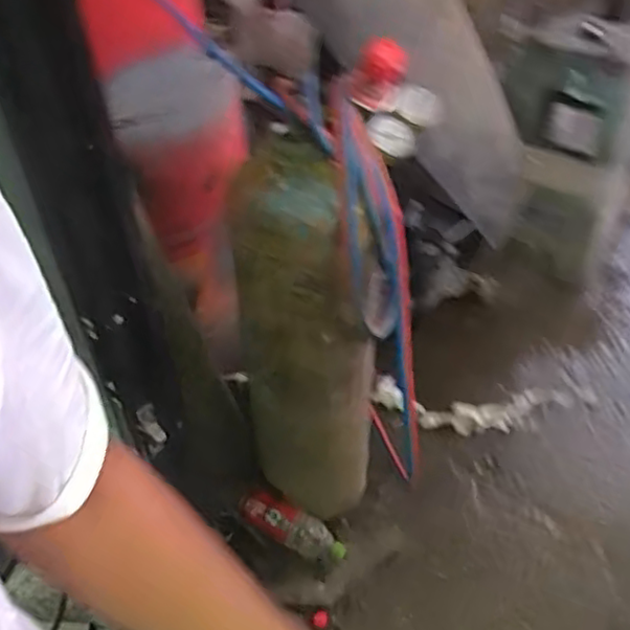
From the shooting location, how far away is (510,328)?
1.939 metres

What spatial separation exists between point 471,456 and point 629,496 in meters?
0.371

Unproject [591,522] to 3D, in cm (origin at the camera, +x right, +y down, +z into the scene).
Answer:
(62.5, 47.0, 158.8)

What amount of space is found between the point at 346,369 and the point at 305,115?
457 millimetres

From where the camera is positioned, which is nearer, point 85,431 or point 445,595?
point 85,431

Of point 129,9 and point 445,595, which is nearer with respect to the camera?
point 129,9

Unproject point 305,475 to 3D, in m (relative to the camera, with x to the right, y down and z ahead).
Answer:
(-0.022, 0.358, 1.550)

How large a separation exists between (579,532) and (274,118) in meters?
1.190

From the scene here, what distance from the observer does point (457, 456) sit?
1.702 meters

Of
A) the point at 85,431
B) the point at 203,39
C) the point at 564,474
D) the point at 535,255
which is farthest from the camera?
the point at 535,255

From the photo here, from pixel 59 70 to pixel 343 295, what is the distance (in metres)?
0.777

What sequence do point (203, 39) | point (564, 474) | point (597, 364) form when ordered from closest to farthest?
point (203, 39) < point (564, 474) < point (597, 364)

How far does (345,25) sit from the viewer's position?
5.168 feet

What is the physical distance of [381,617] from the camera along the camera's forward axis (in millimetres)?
1435

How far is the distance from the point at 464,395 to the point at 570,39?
1050mm

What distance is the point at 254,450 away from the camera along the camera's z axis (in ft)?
5.110

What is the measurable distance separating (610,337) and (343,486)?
3.024 ft

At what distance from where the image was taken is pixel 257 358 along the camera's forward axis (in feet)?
4.249

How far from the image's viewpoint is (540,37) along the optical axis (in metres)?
2.071

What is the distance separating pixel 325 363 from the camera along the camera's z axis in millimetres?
1222

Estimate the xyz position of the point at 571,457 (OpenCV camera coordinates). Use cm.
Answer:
(62.5, 34.8, 171.1)

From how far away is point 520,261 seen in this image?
2132 millimetres

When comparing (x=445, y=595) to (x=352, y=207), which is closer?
(x=352, y=207)
